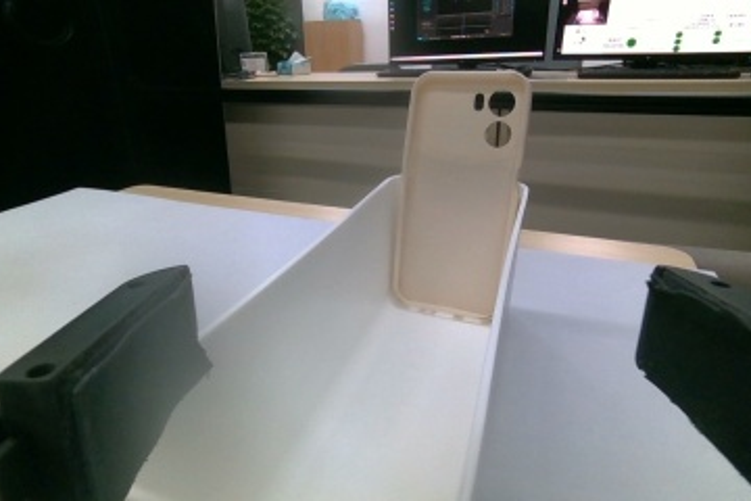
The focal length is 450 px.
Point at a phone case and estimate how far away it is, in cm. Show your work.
Pixel: (468, 105)
Edge pixels: (446, 312), (473, 71)
Span in pixels = √((473 - 446)² + (312 - 71)²) = 243 px
Real span ≈ 16.8 cm
Depth = focal length × real span / span in pixels = 450 × 16.8 / 243 = 31.1 cm
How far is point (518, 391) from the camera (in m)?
0.266
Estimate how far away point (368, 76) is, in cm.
175.0
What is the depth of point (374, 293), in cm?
31.2
